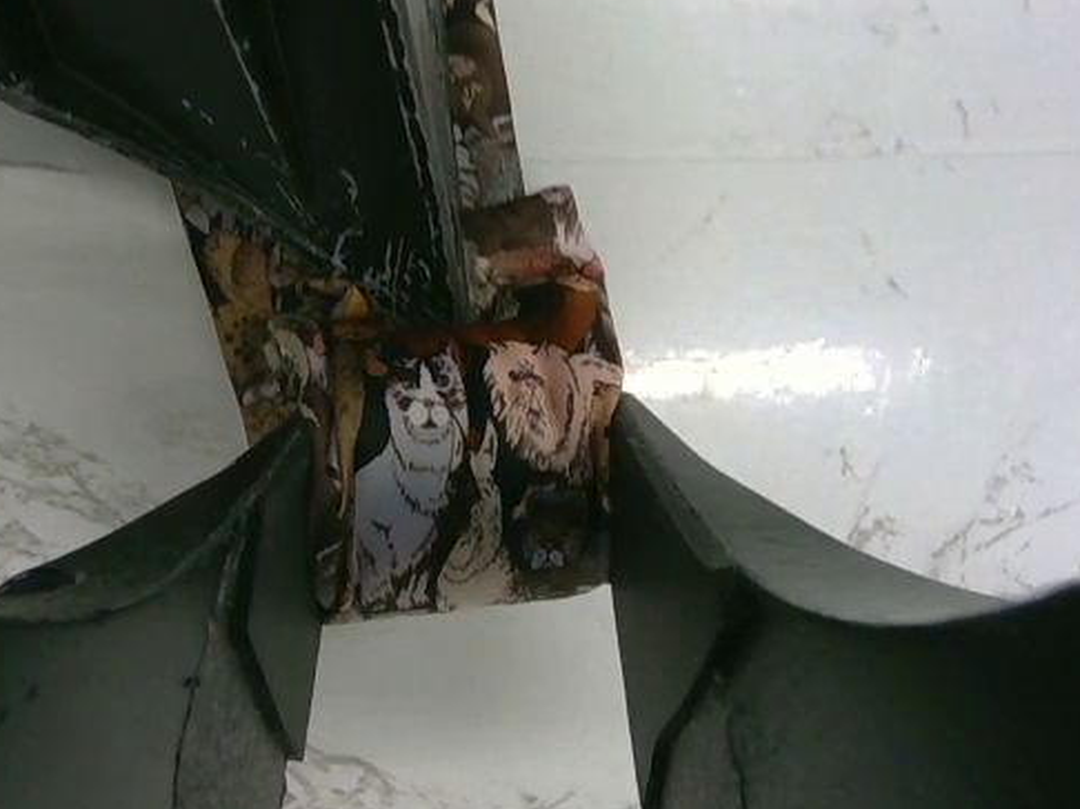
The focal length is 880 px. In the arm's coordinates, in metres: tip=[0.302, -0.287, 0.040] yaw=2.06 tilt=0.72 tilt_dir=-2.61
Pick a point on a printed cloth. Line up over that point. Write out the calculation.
Printed cloth: pixel (458, 436)
Going straight down, the gripper lands at: (469, 415)
Gap right in the picture ≈ -0.001 m
Gap up in the picture ≈ 0.000 m
Picture right, in the arm's axes = (cos(yaw), sin(yaw)) = (cos(2.06), sin(2.06)) = (-0.470, 0.883)
Picture up, in the arm's axes = (-sin(yaw), cos(yaw)) = (-0.883, -0.470)
Move = gap right * picture right + gap up * picture up = -0.001 * (-0.470, 0.883) + 0.000 * (-0.883, -0.470) = (0.000, -0.001) m
New position = tip + move = (0.302, -0.287) + (0.000, -0.001) = (0.302, -0.288) m
Distance to move = sqrt(0.000^2 + (-0.001)^2) = 0.001 m
Lined up already (within 0.02 m)? 0.001 < 0.02, so yes
